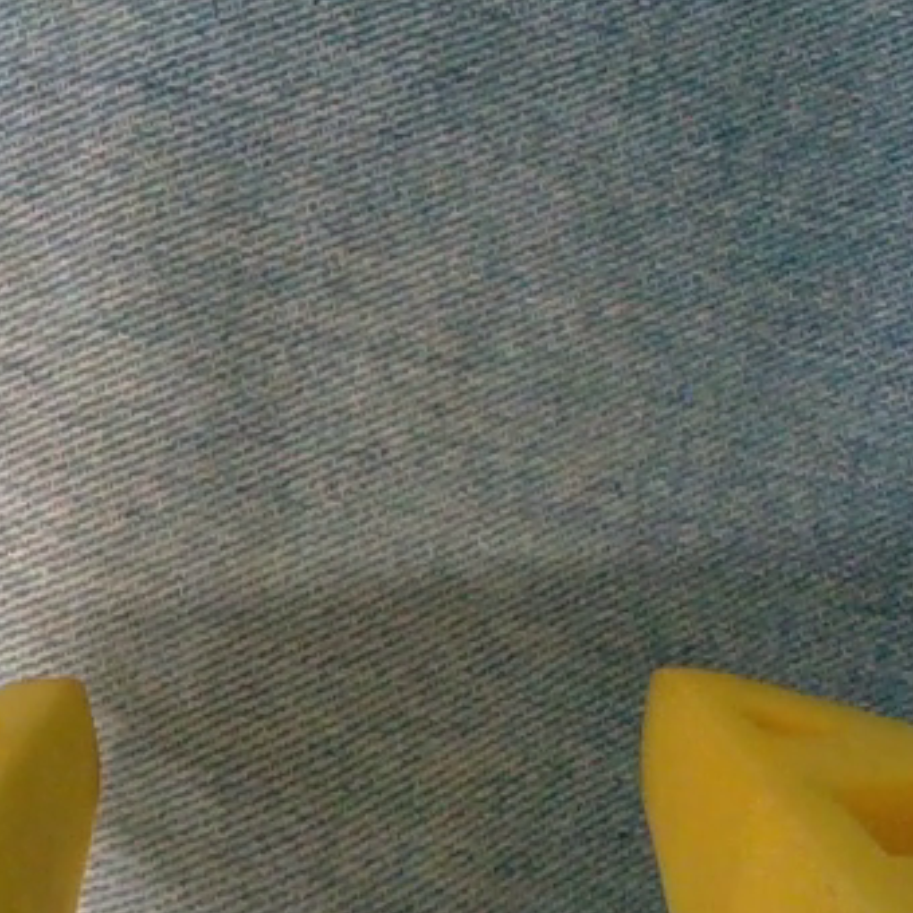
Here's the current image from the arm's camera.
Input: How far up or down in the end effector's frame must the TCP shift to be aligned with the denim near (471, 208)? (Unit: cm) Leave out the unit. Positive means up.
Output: 3.7
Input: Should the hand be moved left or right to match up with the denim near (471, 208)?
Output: right
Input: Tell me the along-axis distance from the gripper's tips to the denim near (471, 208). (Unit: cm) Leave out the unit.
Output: 3.5
